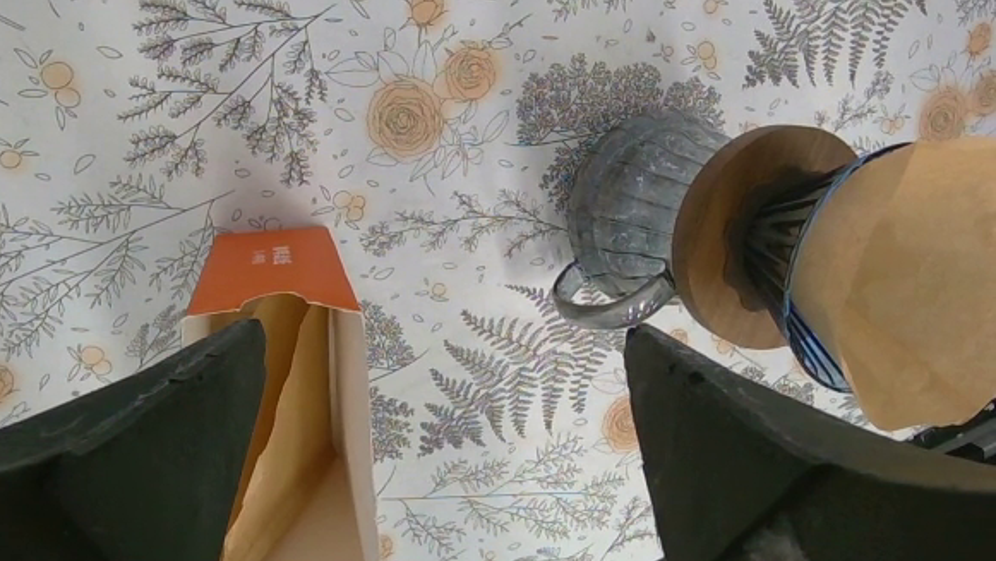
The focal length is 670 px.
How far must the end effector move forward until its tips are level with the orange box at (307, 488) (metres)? roughly 0.034 m
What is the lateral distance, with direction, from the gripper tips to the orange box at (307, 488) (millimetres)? 64 mm to the left
